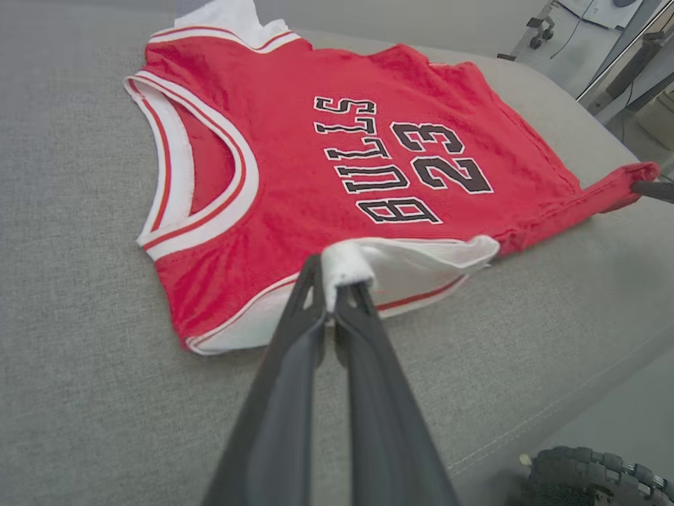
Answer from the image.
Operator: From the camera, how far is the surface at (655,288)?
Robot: 377 mm
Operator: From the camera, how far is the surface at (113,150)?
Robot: 219 mm
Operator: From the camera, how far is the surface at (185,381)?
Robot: 174 mm
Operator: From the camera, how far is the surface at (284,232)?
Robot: 227 mm
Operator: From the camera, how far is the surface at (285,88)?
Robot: 310 mm
